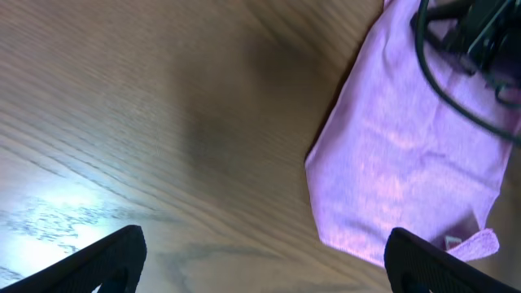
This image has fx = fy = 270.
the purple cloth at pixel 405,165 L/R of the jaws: right
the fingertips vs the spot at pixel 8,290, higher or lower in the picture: higher
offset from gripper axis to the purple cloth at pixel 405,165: 0.163m to the right, then 0.078m down
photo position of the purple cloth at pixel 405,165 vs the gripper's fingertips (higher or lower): higher
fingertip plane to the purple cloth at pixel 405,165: 0.188m
